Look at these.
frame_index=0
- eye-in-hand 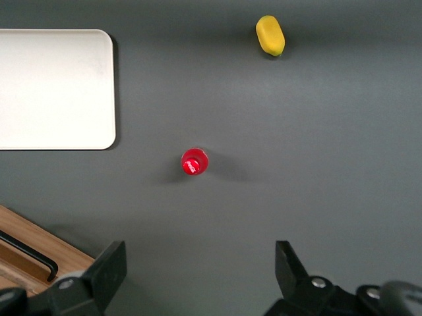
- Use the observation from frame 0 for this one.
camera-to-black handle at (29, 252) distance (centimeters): 49.0
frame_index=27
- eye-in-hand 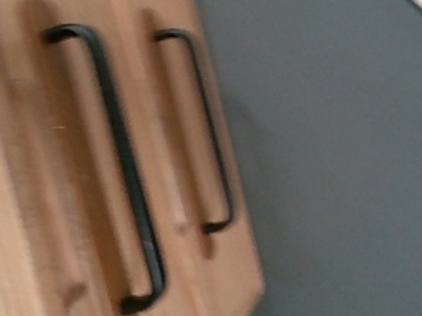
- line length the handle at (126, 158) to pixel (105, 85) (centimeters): 4.2
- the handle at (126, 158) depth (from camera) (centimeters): 32.0
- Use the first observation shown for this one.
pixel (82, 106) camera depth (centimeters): 59.1
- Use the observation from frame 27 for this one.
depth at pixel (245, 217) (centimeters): 59.4
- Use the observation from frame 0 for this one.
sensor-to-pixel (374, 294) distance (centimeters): 8.9
